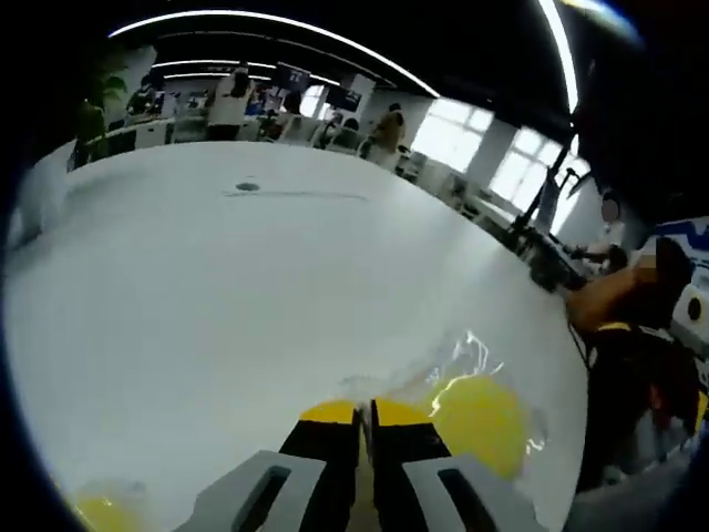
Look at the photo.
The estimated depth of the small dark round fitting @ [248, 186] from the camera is 331 mm.
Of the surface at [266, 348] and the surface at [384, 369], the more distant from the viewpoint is the surface at [384, 369].
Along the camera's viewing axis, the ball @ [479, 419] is 131 mm out.
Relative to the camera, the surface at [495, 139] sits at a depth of 3424 mm.
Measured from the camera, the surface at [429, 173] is 4227 mm away.
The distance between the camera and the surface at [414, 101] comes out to 4241 mm.
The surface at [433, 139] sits 4265 mm from the camera.
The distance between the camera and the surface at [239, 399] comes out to 109 mm.
